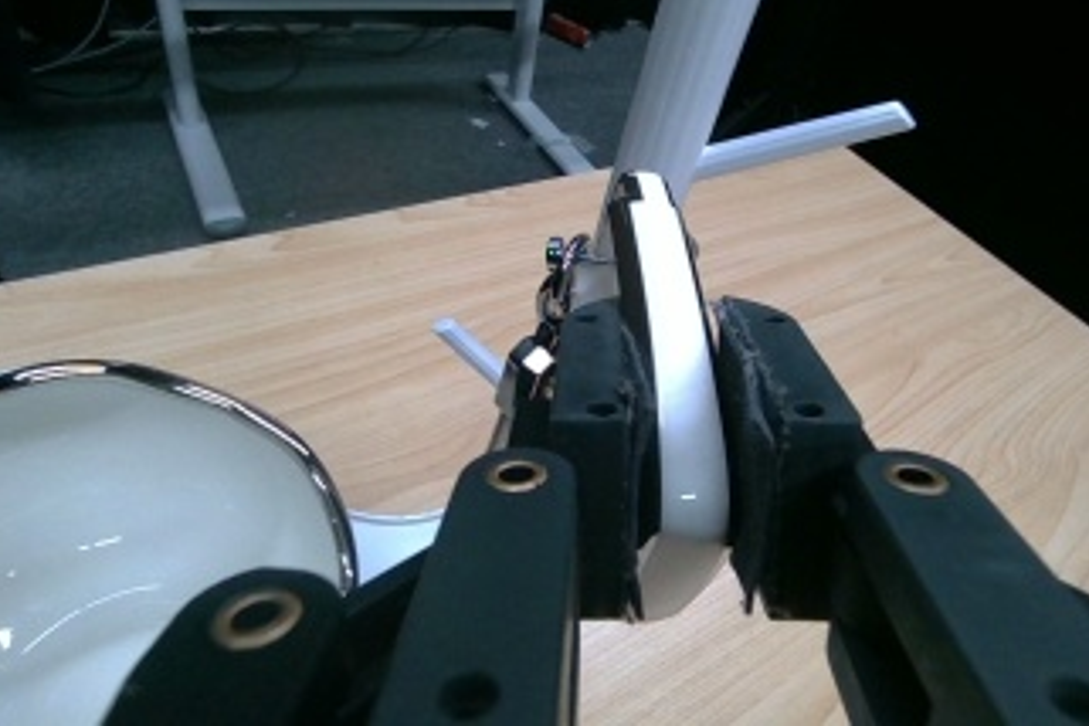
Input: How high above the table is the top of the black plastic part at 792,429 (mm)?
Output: 213 mm
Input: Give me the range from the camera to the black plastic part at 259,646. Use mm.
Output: 68 mm
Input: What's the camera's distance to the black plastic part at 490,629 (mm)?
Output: 66 mm
